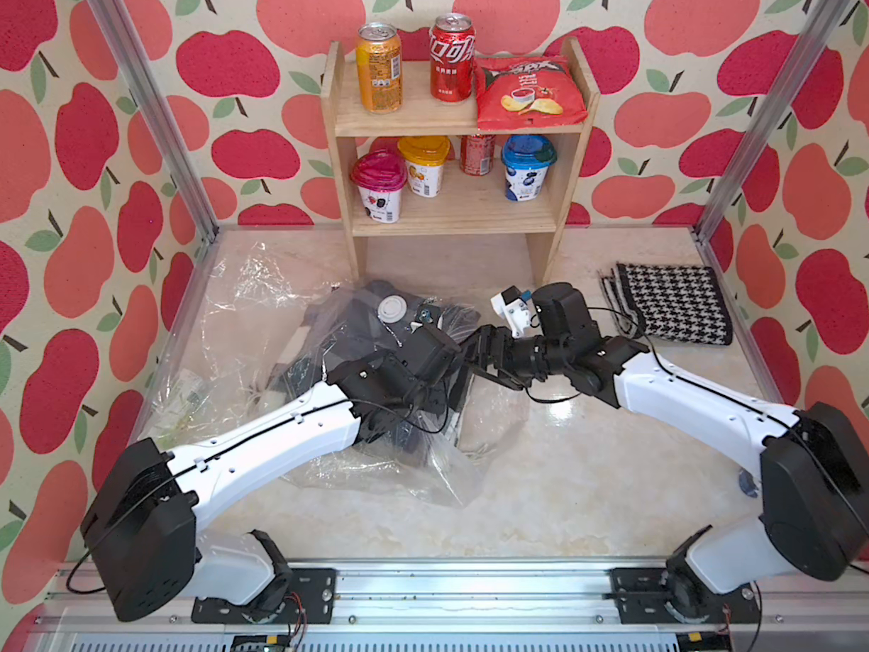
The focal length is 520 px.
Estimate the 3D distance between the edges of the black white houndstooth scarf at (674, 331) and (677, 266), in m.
0.160
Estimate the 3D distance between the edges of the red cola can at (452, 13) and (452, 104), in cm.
12.6
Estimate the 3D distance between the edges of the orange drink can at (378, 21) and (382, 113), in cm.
12.3
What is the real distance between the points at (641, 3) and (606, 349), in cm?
63.7
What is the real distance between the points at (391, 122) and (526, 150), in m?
0.270
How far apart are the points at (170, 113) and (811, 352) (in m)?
1.285
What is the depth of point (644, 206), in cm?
122.7
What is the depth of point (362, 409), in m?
0.547
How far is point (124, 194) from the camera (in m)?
0.941
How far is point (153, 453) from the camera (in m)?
0.446
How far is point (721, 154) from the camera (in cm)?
110.7
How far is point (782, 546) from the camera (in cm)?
47.6
